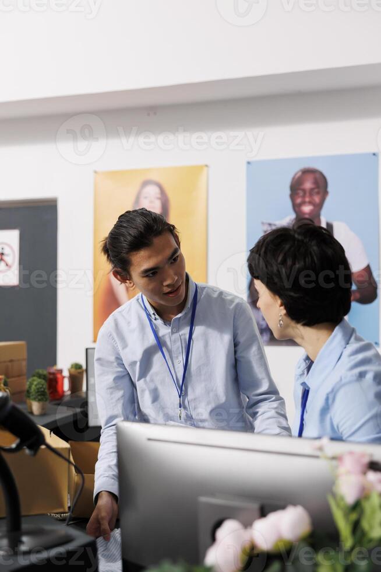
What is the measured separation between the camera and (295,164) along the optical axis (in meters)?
3.12

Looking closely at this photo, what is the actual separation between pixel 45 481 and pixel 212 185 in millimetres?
2377

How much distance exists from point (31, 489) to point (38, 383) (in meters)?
1.71

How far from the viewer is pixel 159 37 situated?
9.98 ft

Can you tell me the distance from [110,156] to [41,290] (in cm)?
101

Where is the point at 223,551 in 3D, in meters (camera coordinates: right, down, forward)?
(0.04, 0.33, 0.68)

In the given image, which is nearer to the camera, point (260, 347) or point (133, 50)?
point (260, 347)

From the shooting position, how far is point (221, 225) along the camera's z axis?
10.7 feet

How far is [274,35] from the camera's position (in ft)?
9.37

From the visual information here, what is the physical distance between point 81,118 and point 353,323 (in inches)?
82.8

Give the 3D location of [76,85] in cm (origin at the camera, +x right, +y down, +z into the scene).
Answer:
(-66, -116, 315)

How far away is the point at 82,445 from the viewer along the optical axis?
5.07ft

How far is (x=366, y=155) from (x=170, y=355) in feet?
6.19

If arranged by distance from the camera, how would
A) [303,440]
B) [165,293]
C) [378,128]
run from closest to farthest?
[303,440], [165,293], [378,128]

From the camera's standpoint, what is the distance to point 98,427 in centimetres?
271

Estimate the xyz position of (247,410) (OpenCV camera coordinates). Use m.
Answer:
(0.19, 0.40, 1.76)

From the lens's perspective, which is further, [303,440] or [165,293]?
[165,293]

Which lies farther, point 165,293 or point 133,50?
point 133,50

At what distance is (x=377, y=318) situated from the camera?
9.77 ft

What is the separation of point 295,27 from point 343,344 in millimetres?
2186

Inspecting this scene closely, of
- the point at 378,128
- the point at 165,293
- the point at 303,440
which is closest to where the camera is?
the point at 303,440

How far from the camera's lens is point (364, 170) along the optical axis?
3014 millimetres

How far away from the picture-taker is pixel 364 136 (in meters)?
3.03
